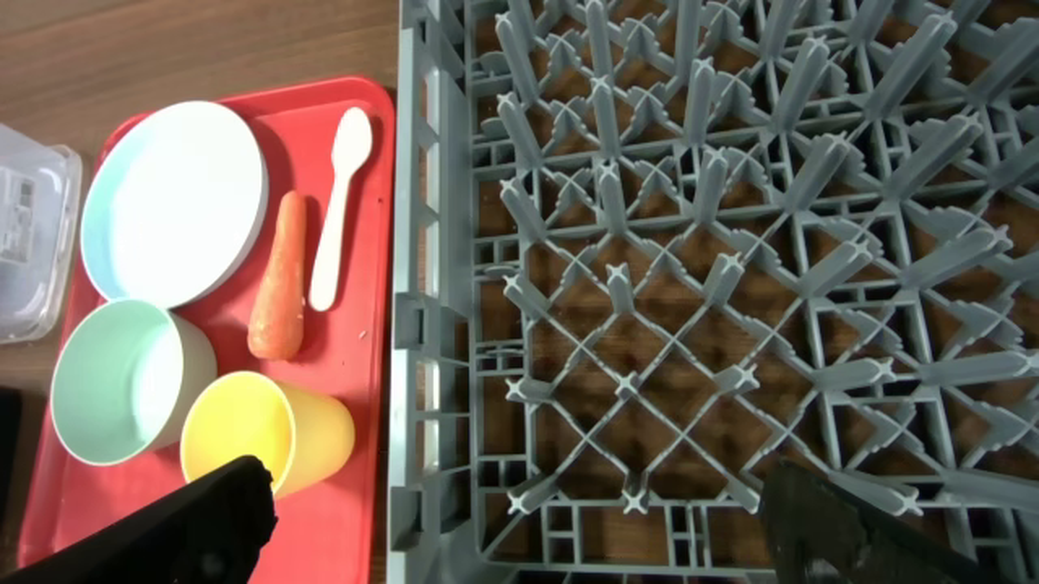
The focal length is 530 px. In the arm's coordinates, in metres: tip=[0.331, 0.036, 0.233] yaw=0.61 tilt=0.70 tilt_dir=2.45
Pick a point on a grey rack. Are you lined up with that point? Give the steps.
Grey rack: at (838, 143)
Going straight down, the gripper lands at: (602, 440)
Error right in the picture ≈ 0.124 m
Error up in the picture ≈ 0.142 m
Picture right, in the arm's axes = (cos(yaw), sin(yaw)) = (cos(0.61), sin(0.61)) = (0.820, 0.573)
Picture up, in the arm's axes = (-sin(yaw), cos(yaw)) = (-0.573, 0.820)
Move = error right × picture right + error up × picture up = 0.124 × (0.820, 0.573) + 0.142 × (-0.573, 0.820) = (0.020, 0.187) m
Goal = tip + move = (0.331, 0.036) + (0.020, 0.187) = (0.351, 0.223) m
Distance to move = √(0.020² + 0.187²) = 0.188 m
Lined up (within 0.02 m)? 0.188 ≥ 0.02, so no
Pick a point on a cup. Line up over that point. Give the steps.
Cup: at (135, 370)
Going straight down, the gripper lands at: (602, 440)
Error right in the picture ≈ -0.368 m
Error up in the picture ≈ 0.048 m
Picture right, in the arm's axes = (cos(yaw), sin(yaw)) = (cos(0.61), sin(0.61)) = (0.820, 0.573)
Picture up, in the arm's axes = (-sin(yaw), cos(yaw)) = (-0.573, 0.820)
Move = error right × picture right + error up × picture up = -0.368 × (0.820, 0.573) + 0.048 × (-0.573, 0.820) = (-0.329, -0.172) m
Goal = tip + move = (0.331, 0.036) + (-0.329, -0.172) = (0.002, -0.136) m
Distance to move = √((-0.329)² + (-0.172)²) = 0.371 m
Already lined up (within 0.02 m)? 0.371 ≥ 0.02, so no
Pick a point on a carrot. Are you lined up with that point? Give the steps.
Carrot: at (276, 322)
Going straight down, the gripper lands at: (602, 440)
Error right in the picture ≈ -0.222 m
Error up in the picture ≈ 0.077 m
Picture right, in the arm's axes = (cos(yaw), sin(yaw)) = (cos(0.61), sin(0.61)) = (0.820, 0.573)
Picture up, in the arm's axes = (-sin(yaw), cos(yaw)) = (-0.573, 0.820)
Move = error right × picture right + error up × picture up = -0.222 × (0.820, 0.573) + 0.077 × (-0.573, 0.820) = (-0.226, -0.064) m
Goal = tip + move = (0.331, 0.036) + (-0.226, -0.064) = (0.105, -0.028) m
Distance to move = √((-0.226)² + (-0.064)²) = 0.235 m
Lined up (within 0.02 m)? 0.235 ≥ 0.02, so no
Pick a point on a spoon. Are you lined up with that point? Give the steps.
Spoon: at (351, 146)
Going straight down, the gripper lands at: (602, 440)
Error right in the picture ≈ -0.185 m
Error up in the picture ≈ 0.217 m
Picture right, in the arm's axes = (cos(yaw), sin(yaw)) = (cos(0.61), sin(0.61)) = (0.820, 0.573)
Picture up, in the arm's axes = (-sin(yaw), cos(yaw)) = (-0.573, 0.820)
Move = error right × picture right + error up × picture up = -0.185 × (0.820, 0.573) + 0.217 × (-0.573, 0.820) = (-0.276, 0.072) m
Goal = tip + move = (0.331, 0.036) + (-0.276, 0.072) = (0.055, 0.108) m
Distance to move = √((-0.276)² + 0.072²) = 0.285 m
Lined up (within 0.02 m)? 0.285 ≥ 0.02, so no
